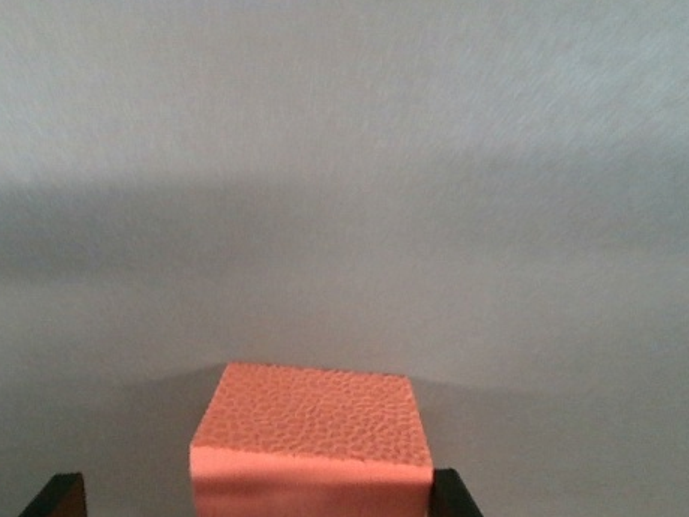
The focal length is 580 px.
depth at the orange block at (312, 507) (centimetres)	14.3
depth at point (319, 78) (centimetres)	17.3
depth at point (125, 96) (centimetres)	17.3
